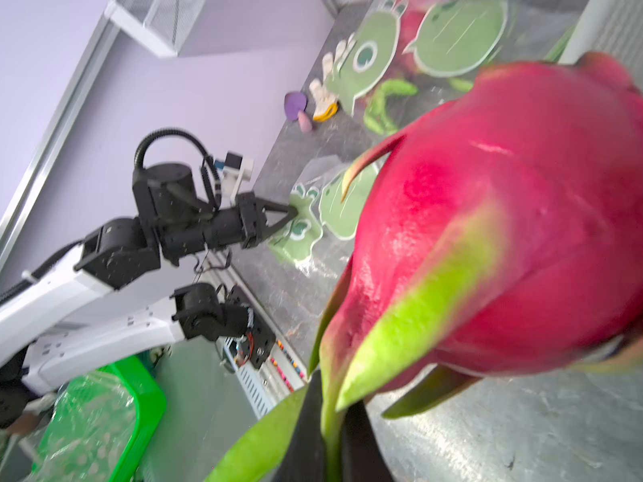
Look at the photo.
Estimate depth: the surface at x=90, y=131. Reply in plain English.
Answer:
Approximately 568 mm.
Can you measure the surface at x=336, y=34 to the surface at x=245, y=221? Reply in plain English.
Answer:
I get 567 mm.
Is the camera closer to the surface at x=62, y=342 than to the surface at x=227, y=412?
Answer:
yes
The surface at x=488, y=426 or the surface at x=336, y=34, farther from camera? Reply in plain English.
Answer:
The surface at x=336, y=34 is farther.
